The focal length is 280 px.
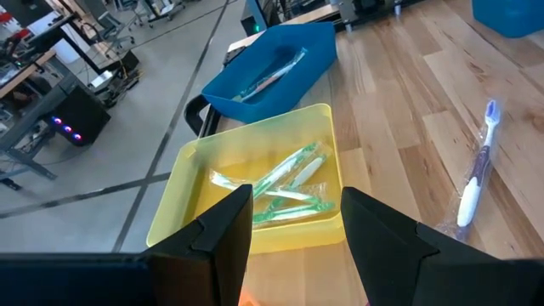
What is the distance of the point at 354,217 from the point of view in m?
0.09

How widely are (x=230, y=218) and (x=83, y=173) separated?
315.0cm

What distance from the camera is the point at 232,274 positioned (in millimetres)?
78

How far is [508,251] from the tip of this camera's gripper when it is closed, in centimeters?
25.3

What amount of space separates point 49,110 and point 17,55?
3.063ft

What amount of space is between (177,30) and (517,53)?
16.641 ft

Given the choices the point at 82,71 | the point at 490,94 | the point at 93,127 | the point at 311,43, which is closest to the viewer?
the point at 490,94

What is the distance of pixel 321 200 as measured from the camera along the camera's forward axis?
1.127 feet

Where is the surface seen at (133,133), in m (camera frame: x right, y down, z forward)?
(-1.424, -0.217, 2.773)

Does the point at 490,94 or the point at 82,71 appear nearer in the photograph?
the point at 490,94

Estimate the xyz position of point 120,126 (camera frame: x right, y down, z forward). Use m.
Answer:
(-1.701, -0.323, 3.032)

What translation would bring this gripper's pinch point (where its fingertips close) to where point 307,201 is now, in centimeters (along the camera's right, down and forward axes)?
(3.2, 3.8, 23.7)

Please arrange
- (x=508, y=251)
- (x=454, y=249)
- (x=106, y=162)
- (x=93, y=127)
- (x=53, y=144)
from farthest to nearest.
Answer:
(x=53, y=144) > (x=93, y=127) > (x=106, y=162) > (x=508, y=251) > (x=454, y=249)

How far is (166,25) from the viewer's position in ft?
16.47

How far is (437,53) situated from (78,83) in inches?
143.99

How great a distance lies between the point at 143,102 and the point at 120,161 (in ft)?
3.26

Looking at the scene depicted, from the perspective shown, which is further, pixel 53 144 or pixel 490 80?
pixel 53 144

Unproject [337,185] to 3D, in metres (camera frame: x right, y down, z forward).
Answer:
(0.085, 0.040, 0.367)

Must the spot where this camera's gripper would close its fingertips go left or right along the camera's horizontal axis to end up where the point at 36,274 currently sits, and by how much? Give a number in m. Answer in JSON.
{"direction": "left", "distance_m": 0.040}

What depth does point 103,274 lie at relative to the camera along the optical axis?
3.4cm

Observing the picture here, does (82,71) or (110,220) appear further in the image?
(82,71)

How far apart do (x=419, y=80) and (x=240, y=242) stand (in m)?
0.45

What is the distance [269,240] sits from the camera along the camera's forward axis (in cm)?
31.1

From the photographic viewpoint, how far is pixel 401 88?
1.440 ft

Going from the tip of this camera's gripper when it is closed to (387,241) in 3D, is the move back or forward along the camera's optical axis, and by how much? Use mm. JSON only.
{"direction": "back", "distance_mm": 37}

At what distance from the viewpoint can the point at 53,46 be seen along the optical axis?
10.727 feet

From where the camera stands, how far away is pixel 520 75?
14.38 inches
